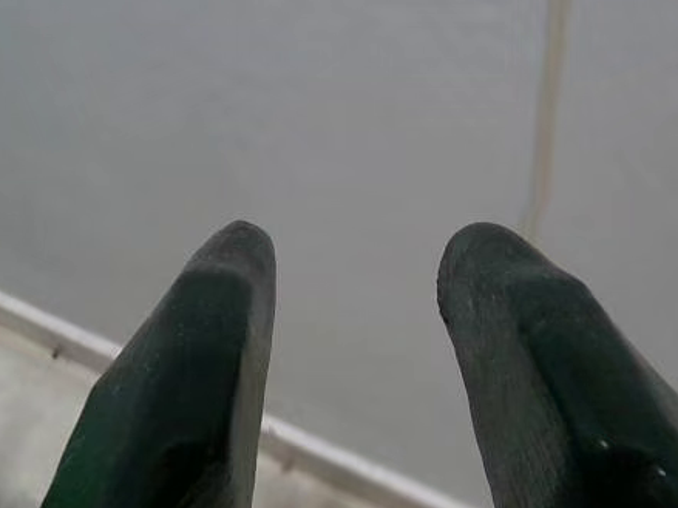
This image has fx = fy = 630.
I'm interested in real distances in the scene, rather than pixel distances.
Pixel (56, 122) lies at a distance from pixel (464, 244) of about 16.9 in.
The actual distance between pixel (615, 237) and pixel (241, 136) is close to 8.3 in.
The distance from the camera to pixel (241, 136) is 14.6 in.
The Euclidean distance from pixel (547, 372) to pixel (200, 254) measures 1.8 in.
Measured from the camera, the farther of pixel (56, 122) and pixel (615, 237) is pixel (56, 122).
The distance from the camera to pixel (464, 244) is 3.9 in.
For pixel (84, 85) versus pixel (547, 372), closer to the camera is pixel (547, 372).
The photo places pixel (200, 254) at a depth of 3.3 in.
